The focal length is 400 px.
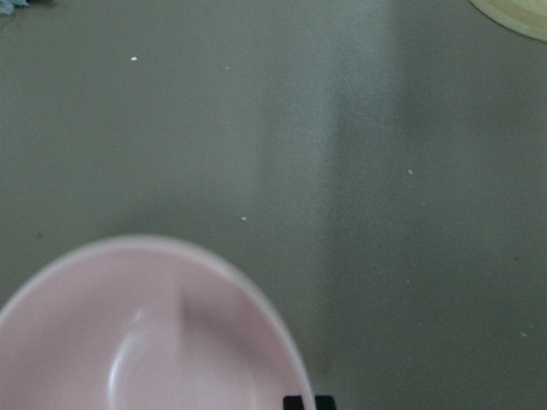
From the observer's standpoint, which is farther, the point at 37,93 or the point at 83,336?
the point at 37,93

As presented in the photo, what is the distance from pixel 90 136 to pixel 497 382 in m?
0.252

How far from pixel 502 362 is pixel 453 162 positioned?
0.324ft

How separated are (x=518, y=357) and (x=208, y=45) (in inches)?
9.37

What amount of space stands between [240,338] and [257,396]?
27mm

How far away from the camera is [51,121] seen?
0.246 meters

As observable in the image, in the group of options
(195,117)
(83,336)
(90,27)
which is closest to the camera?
(83,336)

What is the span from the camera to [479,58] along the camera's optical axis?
0.223 metres

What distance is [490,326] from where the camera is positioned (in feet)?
0.605

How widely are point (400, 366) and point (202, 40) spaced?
217mm

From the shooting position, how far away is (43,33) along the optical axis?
266 mm

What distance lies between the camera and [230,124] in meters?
0.230

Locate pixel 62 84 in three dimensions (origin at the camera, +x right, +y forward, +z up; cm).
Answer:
(-13.6, 25.3, 7.6)

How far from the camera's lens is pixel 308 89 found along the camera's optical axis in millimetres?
231

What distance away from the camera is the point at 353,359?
187 mm

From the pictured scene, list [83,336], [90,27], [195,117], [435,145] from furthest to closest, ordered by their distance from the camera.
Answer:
1. [90,27]
2. [195,117]
3. [435,145]
4. [83,336]

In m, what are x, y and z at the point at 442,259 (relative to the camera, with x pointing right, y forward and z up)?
(0.083, 0.195, -0.027)

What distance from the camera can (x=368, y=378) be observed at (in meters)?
0.184

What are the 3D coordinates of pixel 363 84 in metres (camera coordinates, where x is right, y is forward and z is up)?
(0.051, 0.227, 0.068)

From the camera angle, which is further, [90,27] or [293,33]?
[90,27]

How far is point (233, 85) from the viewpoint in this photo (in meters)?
0.237

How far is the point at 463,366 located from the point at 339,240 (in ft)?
0.263

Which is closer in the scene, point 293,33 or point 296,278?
point 296,278
